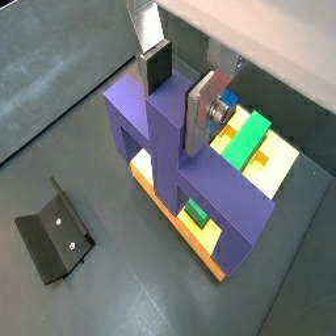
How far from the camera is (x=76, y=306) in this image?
34.3cm

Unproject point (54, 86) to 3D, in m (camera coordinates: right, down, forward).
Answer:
(-0.273, -0.153, 0.506)

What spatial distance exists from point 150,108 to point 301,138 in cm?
41.8

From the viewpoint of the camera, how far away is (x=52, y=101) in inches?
19.89

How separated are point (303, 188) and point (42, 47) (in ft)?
2.083

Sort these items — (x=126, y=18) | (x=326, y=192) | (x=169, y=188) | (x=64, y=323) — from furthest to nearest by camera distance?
(x=126, y=18)
(x=326, y=192)
(x=64, y=323)
(x=169, y=188)

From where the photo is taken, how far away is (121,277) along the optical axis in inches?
14.12

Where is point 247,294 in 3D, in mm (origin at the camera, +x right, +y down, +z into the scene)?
(139, 159, 340)

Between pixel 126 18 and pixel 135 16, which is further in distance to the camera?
pixel 126 18

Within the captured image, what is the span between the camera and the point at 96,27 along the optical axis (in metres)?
0.553

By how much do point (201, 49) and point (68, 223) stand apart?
0.433 metres

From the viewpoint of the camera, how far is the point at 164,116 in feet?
0.443

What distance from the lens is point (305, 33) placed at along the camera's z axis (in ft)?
0.177

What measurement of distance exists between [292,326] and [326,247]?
11.7 centimetres

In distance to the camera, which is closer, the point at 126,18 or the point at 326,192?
the point at 326,192

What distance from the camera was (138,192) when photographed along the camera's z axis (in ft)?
1.396

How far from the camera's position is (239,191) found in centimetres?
14.9

